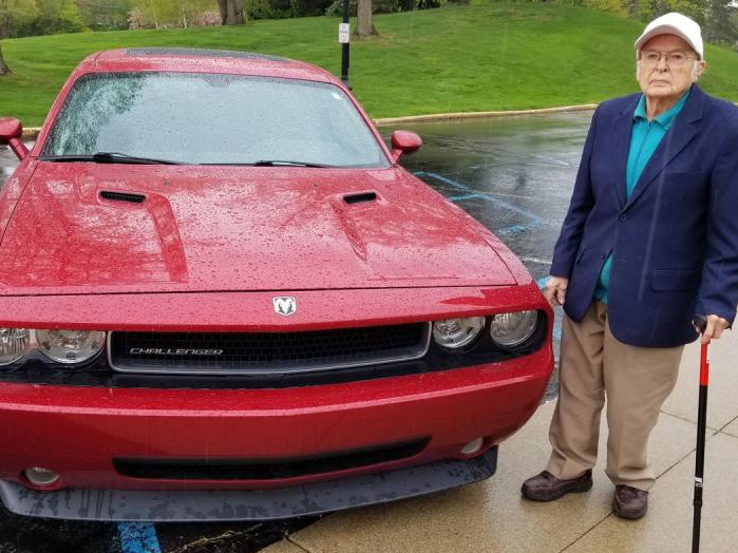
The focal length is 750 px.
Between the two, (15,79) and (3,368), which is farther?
(15,79)

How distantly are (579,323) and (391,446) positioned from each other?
2.92 feet

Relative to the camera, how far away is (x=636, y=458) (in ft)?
9.34

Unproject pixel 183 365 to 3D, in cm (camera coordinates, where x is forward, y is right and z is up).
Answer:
(220, -55, -26)

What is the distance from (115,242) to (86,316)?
445mm

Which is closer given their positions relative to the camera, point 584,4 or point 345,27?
point 345,27

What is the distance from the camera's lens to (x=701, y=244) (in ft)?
8.26

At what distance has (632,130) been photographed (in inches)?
102

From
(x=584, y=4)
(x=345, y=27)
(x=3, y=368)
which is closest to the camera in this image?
(x=3, y=368)

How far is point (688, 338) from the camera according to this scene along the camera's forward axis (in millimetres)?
2589

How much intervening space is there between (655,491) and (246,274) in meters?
1.92

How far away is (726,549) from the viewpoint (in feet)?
8.96

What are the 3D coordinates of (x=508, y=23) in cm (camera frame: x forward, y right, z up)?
(3409, 626, 1140)

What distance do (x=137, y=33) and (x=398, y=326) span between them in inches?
1418

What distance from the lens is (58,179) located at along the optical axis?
3061mm

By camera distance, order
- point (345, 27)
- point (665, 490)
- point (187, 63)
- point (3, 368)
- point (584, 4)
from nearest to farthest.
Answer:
1. point (3, 368)
2. point (665, 490)
3. point (187, 63)
4. point (345, 27)
5. point (584, 4)

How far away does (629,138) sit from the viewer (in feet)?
8.47

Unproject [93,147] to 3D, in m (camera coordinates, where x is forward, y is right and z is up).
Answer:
(3.40, -1.27, 0.60)

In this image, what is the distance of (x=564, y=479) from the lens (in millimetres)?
2989

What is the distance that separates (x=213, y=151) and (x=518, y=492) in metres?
1.98

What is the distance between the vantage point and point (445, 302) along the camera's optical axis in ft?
7.75

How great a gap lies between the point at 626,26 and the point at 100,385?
3771cm
